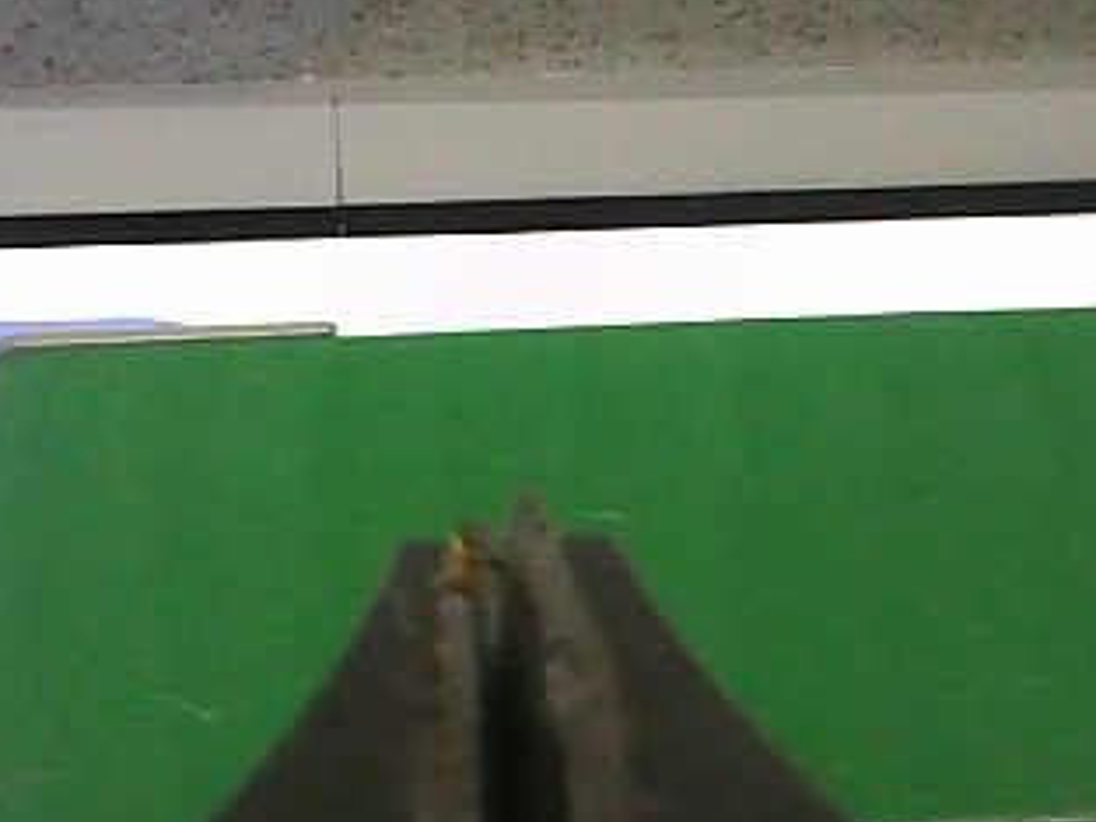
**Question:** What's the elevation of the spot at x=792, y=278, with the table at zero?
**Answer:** 0.0 inches

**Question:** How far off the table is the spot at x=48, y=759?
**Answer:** 2.5 inches

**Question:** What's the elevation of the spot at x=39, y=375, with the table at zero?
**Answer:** 2.6 inches

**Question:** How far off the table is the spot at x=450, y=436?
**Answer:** 2.5 inches

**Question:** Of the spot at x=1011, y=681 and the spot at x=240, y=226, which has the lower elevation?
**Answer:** The spot at x=240, y=226

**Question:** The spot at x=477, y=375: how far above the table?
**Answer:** 2.6 inches

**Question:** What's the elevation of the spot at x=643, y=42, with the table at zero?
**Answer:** 2.5 inches

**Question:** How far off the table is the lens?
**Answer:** 10.1 inches

